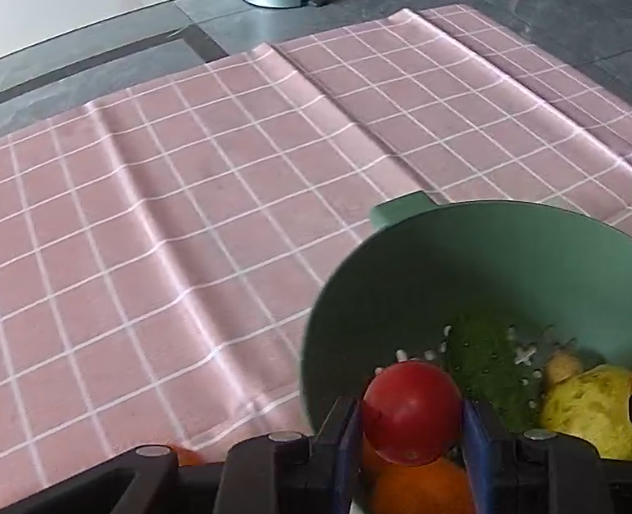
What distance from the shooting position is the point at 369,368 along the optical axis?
0.299 m

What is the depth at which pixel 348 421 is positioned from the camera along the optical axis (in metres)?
0.132

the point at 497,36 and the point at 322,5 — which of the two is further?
the point at 322,5

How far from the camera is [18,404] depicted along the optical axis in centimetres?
30.5

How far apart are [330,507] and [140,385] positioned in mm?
236

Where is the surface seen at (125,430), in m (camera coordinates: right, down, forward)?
(-0.101, 0.088, 0.296)

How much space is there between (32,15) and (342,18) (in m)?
0.837

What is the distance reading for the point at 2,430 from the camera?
0.294 m

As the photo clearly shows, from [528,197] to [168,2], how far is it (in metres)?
1.485

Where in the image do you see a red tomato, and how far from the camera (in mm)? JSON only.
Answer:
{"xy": [413, 411], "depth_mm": 140}

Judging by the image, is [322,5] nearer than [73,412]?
No

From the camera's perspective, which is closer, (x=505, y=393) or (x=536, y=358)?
(x=505, y=393)

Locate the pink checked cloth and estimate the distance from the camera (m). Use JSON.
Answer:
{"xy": [89, 227], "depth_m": 0.399}

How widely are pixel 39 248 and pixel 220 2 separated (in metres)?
1.398

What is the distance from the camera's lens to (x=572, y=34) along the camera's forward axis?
151.6cm

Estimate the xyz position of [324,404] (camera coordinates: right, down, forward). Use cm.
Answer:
(0.3, 5.8, 23.7)

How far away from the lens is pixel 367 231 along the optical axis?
392mm

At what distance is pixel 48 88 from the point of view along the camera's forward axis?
131.1 centimetres

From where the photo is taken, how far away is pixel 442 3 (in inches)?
63.19
